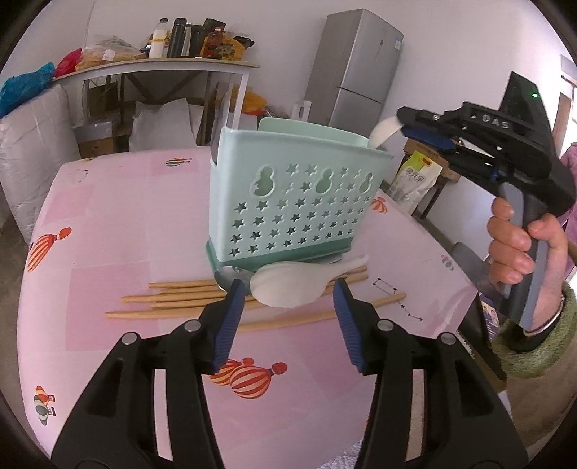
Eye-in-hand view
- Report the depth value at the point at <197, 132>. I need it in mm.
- about 1393 millimetres
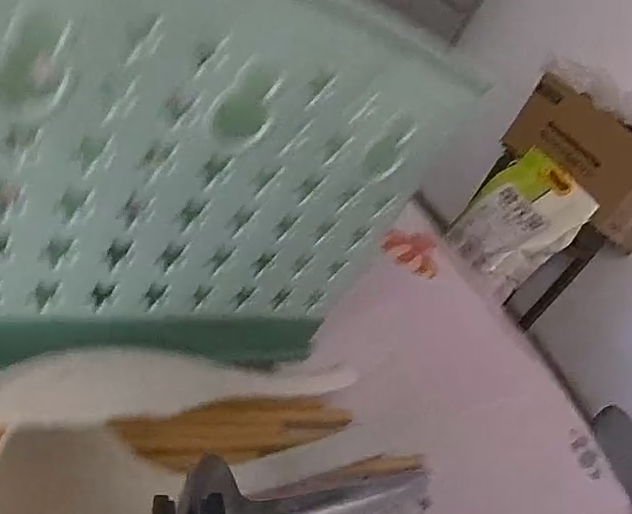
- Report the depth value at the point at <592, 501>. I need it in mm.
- about 297 millimetres
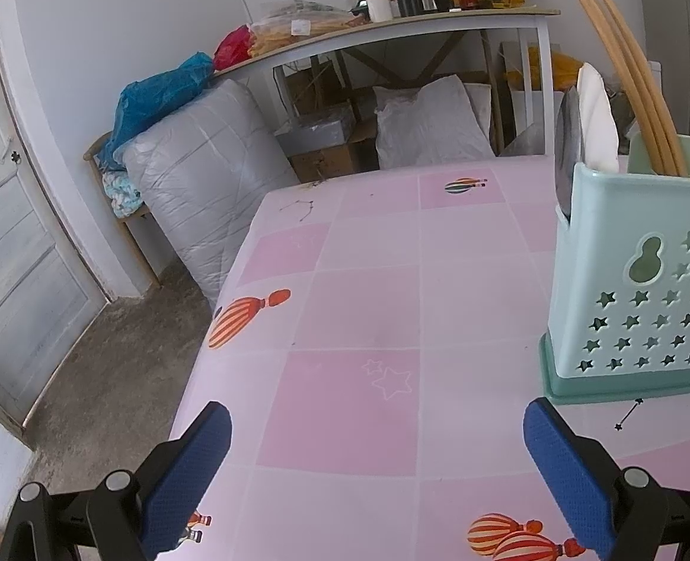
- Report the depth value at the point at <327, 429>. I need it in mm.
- about 227 millimetres
